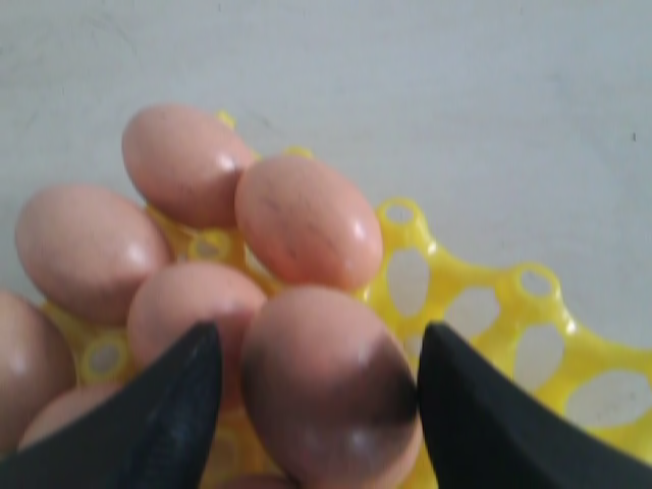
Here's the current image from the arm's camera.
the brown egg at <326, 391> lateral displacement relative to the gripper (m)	0.001 to the right
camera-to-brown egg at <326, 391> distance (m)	0.107
